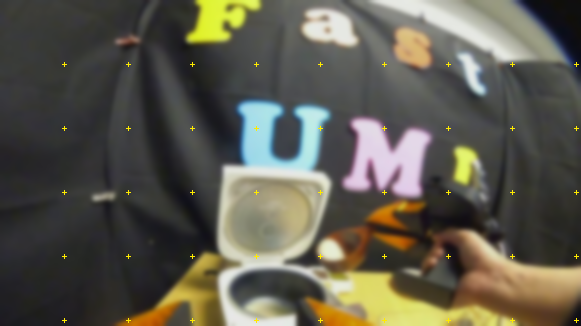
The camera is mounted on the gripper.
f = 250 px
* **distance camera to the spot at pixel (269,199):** 50.1 cm.
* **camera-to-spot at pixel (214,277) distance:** 64.8 cm.
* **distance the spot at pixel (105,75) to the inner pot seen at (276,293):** 101.6 cm.
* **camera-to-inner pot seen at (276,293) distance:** 51.3 cm.
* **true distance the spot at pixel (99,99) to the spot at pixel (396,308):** 127.9 cm.
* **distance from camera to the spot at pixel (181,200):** 83.6 cm.
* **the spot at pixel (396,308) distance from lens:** 55.1 cm.
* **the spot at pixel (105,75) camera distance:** 65.7 cm.
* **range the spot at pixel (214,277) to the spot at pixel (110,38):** 109.9 cm.
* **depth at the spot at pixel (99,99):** 65.2 cm.
